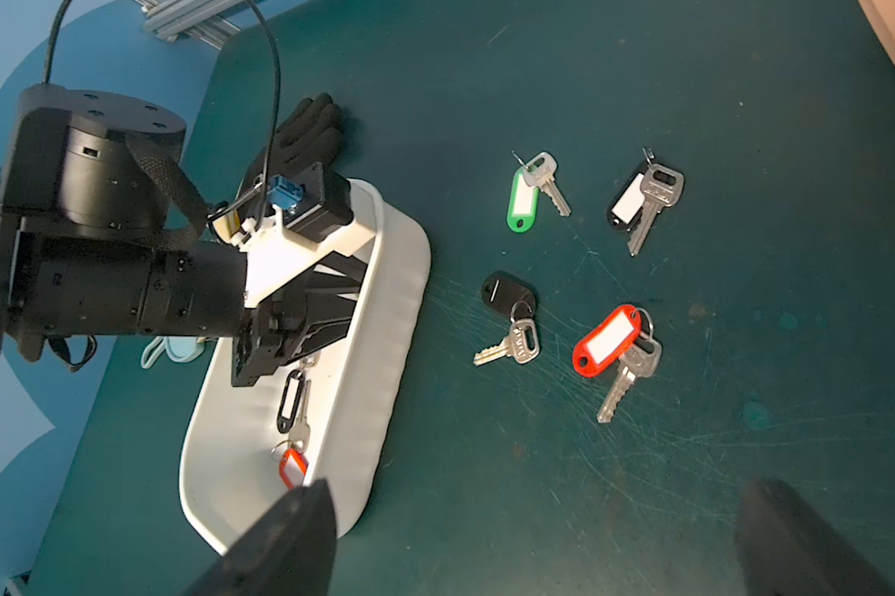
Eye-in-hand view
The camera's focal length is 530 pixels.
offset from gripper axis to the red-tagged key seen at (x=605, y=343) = 4.2 cm to the right and 10.7 cm down.
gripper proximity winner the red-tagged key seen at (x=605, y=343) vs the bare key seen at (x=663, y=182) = The red-tagged key.
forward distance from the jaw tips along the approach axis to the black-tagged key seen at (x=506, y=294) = 24.5 cm.
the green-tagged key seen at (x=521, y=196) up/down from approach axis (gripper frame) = 6.4 cm down.
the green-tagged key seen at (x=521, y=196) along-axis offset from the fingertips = 29.2 cm.
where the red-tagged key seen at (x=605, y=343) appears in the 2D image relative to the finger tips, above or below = Above.
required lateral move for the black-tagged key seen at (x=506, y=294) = Left.
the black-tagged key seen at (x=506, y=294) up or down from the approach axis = Down.
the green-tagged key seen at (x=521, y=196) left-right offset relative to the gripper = 0.8 cm to the left.
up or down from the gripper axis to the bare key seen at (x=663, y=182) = Down.
